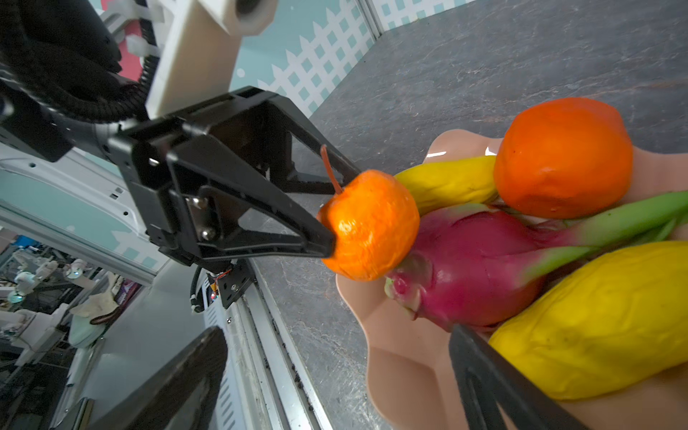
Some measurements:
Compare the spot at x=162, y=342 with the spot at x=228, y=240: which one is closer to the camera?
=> The spot at x=228, y=240
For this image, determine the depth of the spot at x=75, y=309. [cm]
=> 70.0cm
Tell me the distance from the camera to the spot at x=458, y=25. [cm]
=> 51.4cm
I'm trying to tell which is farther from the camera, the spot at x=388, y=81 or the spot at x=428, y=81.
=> The spot at x=388, y=81
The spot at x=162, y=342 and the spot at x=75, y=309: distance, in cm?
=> 48.1cm
